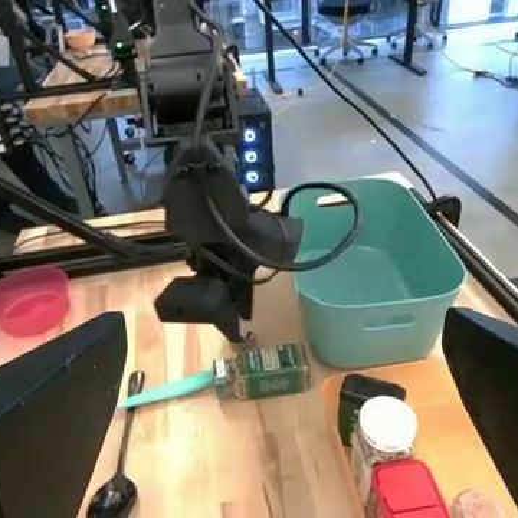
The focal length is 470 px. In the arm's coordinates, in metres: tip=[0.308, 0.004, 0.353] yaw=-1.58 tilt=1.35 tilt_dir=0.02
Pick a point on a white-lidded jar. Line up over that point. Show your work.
White-lidded jar: pixel (387, 419)
Where the gripper would land: below the picture
Error right in the picture: about 0.065 m
Error up in the picture: about 0.165 m
Picture right, in the arm's axes = (cos(yaw), sin(yaw)) = (cos(-1.58), sin(-1.58)) = (-0.009, -1.000)
Picture up, in the arm's axes = (-sin(yaw), cos(yaw)) = (1.000, -0.009)
Move = error right * picture right + error up * picture up = 0.065 * (-0.009, -1.000) + 0.165 * (1.000, -0.009) = (0.164, -0.066) m
New position = tip + move = (0.308, 0.004) + (0.164, -0.066) = (0.472, -0.062) m
Length of the move = sqrt(0.164^2 + (-0.066)^2) = 0.177 m
Lined up to begin with (within 0.02 m)? 0.177 >= 0.02, so no
